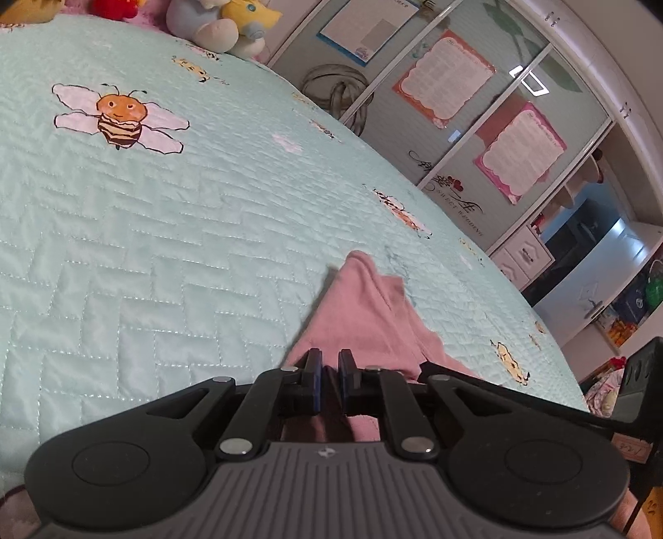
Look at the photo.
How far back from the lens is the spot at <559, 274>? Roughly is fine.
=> 315 cm
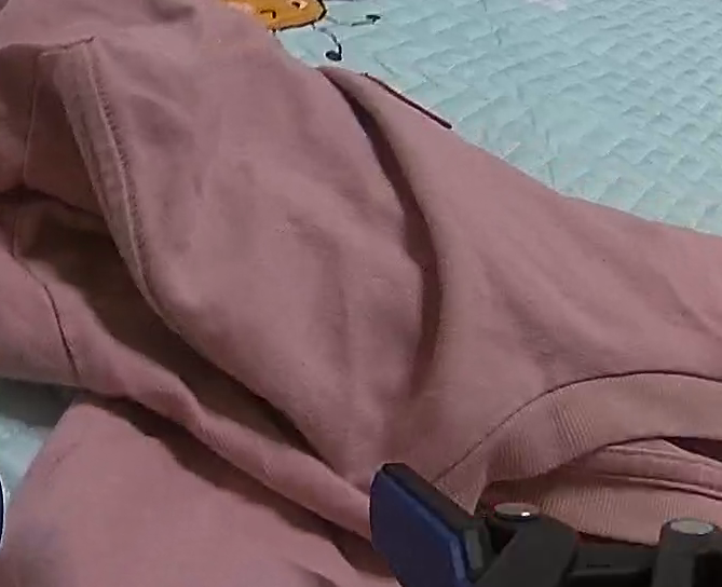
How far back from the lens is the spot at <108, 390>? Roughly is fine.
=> 20 cm
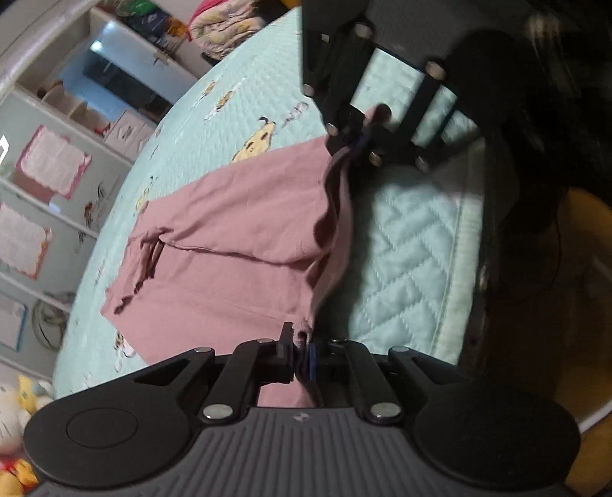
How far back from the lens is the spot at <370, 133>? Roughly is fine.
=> 14 cm
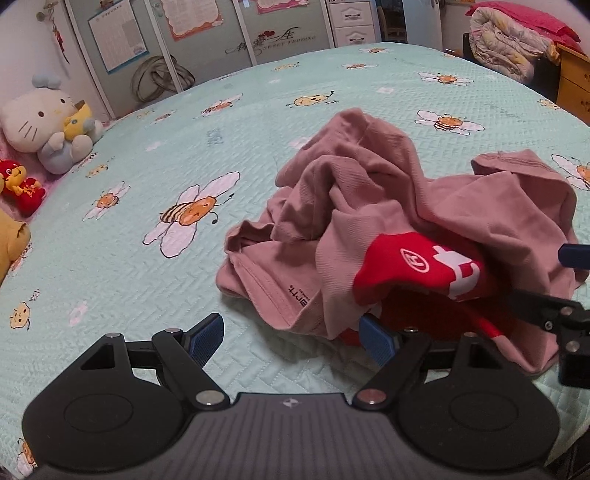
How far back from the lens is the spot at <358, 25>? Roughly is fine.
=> 174 cm
